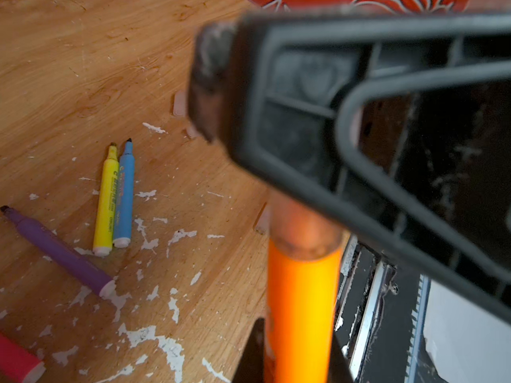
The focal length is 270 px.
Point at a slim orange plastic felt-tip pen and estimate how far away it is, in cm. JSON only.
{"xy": [307, 344], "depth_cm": 5.8}
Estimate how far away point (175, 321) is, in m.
0.257
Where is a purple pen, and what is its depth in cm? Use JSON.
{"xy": [34, 231], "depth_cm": 24.0}
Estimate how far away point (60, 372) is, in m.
0.214
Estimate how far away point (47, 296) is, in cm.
23.2
